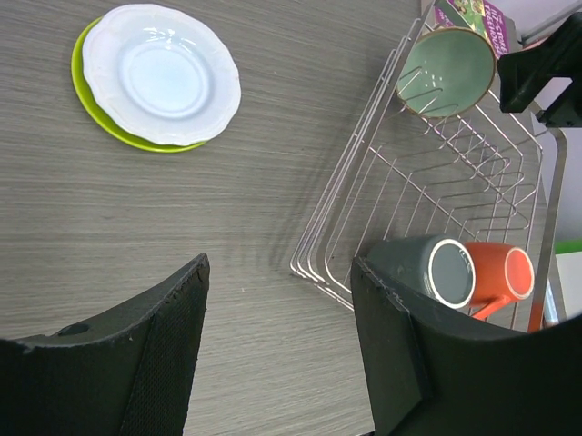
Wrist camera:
**Question:** A hand reaching in from which edge of the photo is more likely to knock the orange mug, left or right?
(A) right
(B) left
**Answer:** (A) right

**Question:** To slide the lime-green plate at pixel (97, 113) toward the centre of the photo, which side of it should you push on, left or right?
(A) right
(B) left
**Answer:** (B) left

